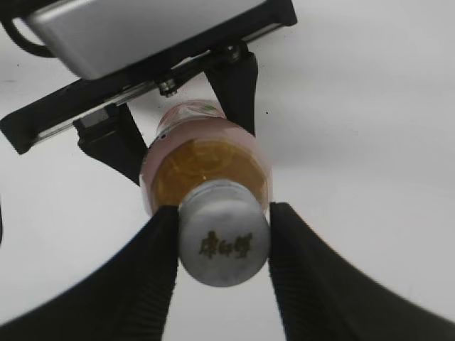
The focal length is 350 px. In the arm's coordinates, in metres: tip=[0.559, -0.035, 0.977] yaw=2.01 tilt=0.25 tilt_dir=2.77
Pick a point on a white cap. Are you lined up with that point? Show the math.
White cap: pixel (225, 241)
Spot straight below the gripper: (225, 230)
Offset right in the picture ≈ -0.004 m
Offset up in the picture ≈ 0.006 m (measured parallel to the ground, though from here the point appears below the landing spot)
Picture right, in the arm's axes = (cos(yaw), sin(yaw)) = (cos(2.01), sin(2.01)) = (-0.425, 0.905)
Picture up, in the arm's axes = (-sin(yaw), cos(yaw)) = (-0.905, -0.425)
Move = offset right * picture right + offset up * picture up = -0.004 * (-0.425, 0.905) + 0.006 * (-0.905, -0.425) = (-0.004, -0.006) m
Target = tip + move = (0.559, -0.035) + (-0.004, -0.006) = (0.555, -0.041) m
Length of the move = sqrt((-0.004)^2 + (-0.006)^2) = 0.007 m
Lined up (within 0.02 m)? 0.007 < 0.02, so yes
